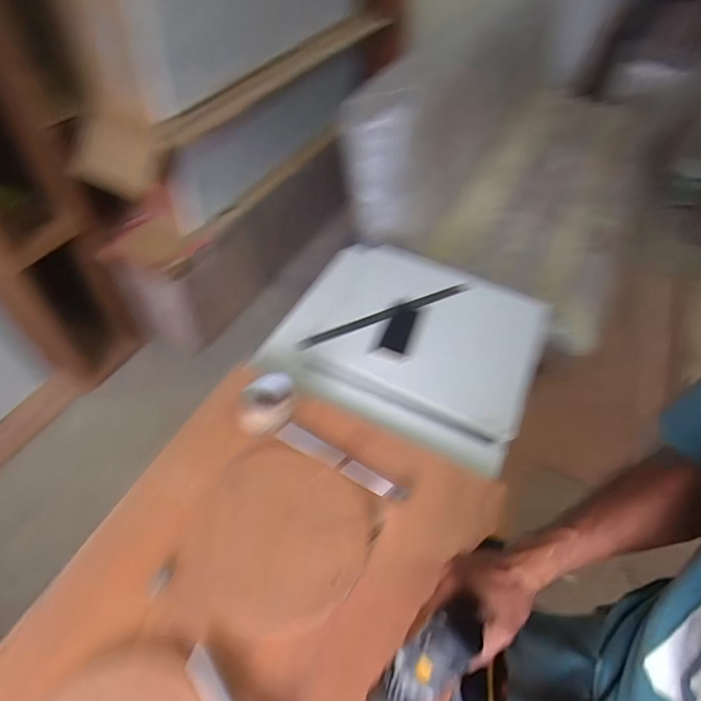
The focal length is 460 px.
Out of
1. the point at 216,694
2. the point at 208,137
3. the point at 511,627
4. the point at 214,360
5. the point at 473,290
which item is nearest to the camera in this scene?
the point at 511,627

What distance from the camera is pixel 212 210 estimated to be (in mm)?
1413

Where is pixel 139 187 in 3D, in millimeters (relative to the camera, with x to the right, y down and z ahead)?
(-576, -446, 1253)

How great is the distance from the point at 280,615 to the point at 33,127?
3.917ft

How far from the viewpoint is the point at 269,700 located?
0.555 metres

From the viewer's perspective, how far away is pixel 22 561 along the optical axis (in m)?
1.304

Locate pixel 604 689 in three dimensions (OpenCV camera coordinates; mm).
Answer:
(195, 260, 352)

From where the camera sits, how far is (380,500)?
0.727 metres

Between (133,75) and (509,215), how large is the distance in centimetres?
114.5

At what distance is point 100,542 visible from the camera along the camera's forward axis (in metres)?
0.678

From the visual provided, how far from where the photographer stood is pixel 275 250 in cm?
169.1

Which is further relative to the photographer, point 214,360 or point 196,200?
point 214,360

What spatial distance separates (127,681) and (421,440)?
1.756 feet

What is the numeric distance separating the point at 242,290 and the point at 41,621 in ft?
4.091

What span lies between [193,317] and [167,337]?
112 millimetres

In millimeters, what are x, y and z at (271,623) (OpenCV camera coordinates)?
(-104, 358, 602)

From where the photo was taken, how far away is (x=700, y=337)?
1533 mm

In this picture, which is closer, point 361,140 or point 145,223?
point 361,140

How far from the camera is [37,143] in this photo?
1.107 meters

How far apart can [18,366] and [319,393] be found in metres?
1.009

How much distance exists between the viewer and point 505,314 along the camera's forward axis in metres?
1.072

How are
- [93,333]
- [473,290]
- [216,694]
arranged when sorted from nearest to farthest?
[216,694]
[473,290]
[93,333]

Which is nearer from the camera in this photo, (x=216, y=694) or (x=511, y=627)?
(x=511, y=627)
